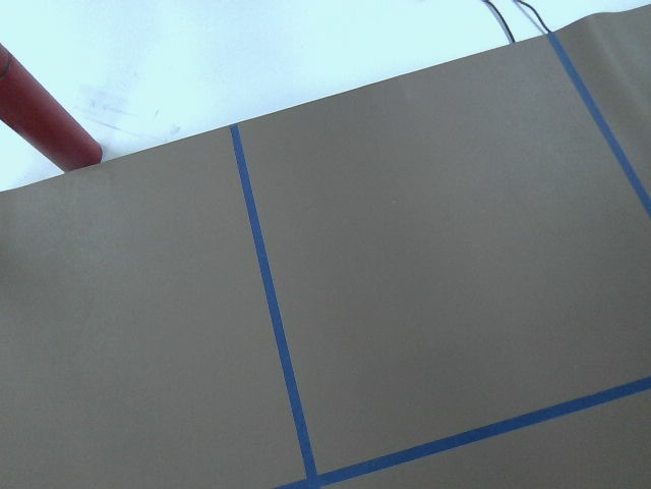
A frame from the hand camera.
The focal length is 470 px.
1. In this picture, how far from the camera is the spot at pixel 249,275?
50.1 cm or so.
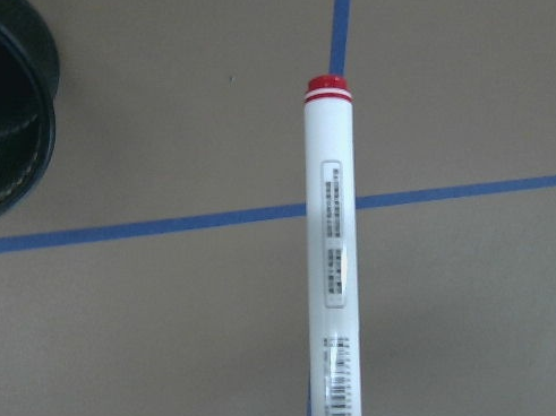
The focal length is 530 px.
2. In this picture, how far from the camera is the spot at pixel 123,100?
31.6 cm or so.
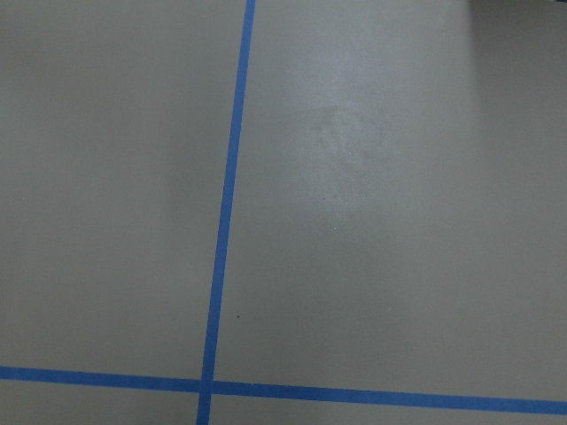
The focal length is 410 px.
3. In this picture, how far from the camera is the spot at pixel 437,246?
36.6 cm or so.
